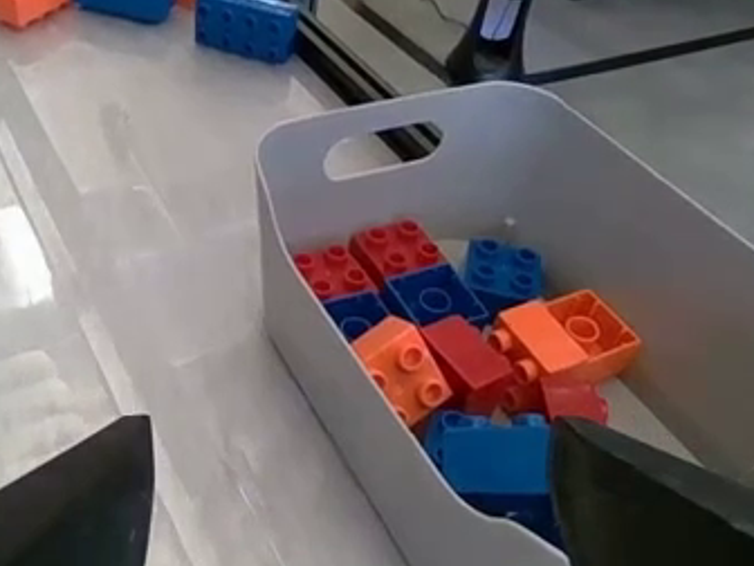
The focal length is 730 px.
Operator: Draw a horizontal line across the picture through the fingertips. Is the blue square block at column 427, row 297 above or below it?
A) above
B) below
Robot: A) above
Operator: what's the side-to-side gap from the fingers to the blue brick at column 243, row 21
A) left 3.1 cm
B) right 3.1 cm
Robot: A) left 3.1 cm
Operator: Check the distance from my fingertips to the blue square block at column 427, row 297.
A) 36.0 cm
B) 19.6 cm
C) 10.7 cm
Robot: B) 19.6 cm
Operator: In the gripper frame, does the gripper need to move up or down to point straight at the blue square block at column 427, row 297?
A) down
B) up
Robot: A) down
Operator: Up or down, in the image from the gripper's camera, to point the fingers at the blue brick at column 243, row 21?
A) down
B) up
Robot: B) up
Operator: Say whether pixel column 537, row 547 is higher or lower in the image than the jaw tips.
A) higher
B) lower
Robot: B) lower
